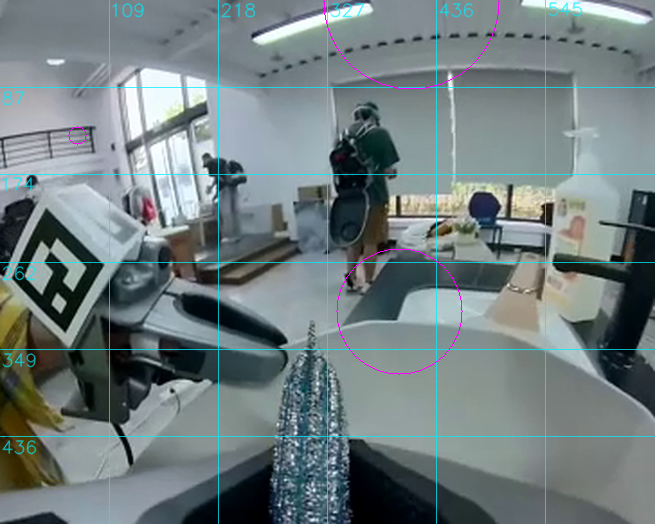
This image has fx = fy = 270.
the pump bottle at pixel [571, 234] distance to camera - 0.3 m
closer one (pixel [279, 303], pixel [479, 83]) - pixel [279, 303]
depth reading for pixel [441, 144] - 3.5 m
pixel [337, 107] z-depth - 3.8 m
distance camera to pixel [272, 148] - 4.2 m
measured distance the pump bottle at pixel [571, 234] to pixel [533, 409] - 0.3 m
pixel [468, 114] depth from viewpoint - 3.2 m
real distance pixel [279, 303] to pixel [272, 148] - 2.8 m
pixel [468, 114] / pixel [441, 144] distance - 0.5 m
